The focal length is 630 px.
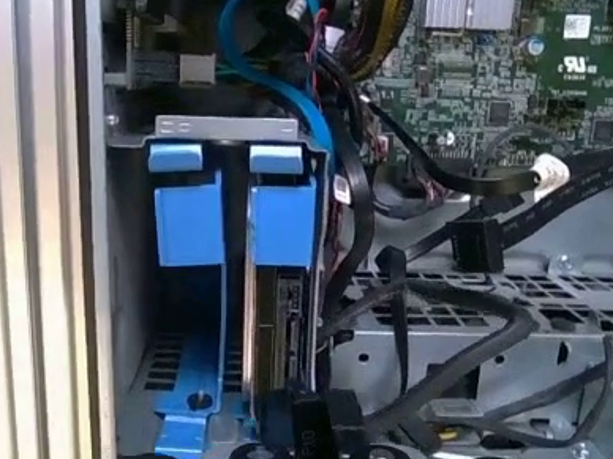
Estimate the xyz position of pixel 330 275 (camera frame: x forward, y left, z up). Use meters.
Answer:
(0.264, -0.010, -0.019)

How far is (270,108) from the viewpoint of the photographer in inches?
9.72

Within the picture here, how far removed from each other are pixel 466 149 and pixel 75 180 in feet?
0.71

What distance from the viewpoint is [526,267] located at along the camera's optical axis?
37.1 centimetres

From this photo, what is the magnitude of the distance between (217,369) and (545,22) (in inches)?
9.37

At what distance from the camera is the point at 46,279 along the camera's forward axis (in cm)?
35.4

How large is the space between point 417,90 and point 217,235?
6.75 inches

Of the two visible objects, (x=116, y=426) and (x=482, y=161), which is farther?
(x=482, y=161)

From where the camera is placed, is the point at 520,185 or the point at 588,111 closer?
the point at 520,185

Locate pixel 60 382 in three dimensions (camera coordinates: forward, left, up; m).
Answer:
(0.370, 0.150, -0.093)

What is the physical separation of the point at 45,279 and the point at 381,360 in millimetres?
202

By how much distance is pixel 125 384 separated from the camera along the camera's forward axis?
0.24 meters

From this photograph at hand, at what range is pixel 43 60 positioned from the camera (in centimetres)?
32.6

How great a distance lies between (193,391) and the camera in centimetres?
25.5

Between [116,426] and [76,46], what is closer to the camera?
[76,46]

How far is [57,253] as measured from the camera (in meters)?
0.35

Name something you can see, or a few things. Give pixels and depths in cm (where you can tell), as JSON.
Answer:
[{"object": "green motherboard", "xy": [509, 76], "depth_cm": 33.1}, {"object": "blue cable", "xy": [228, 27]}, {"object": "disk", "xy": [278, 309], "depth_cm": 21.3}]

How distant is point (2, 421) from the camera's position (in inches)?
14.67
